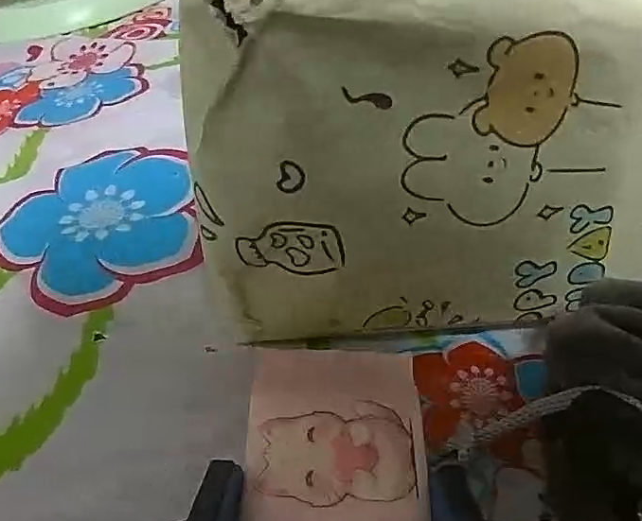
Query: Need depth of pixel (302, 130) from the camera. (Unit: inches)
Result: Approximately 4.0 in.
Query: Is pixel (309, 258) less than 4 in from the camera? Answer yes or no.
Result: no
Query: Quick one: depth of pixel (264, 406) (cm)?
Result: 12.9 cm or so.
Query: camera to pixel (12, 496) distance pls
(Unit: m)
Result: It's 0.120 m away.
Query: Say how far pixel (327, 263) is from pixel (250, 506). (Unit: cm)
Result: It comes to 5.5 cm.
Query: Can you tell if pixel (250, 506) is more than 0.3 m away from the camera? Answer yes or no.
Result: no
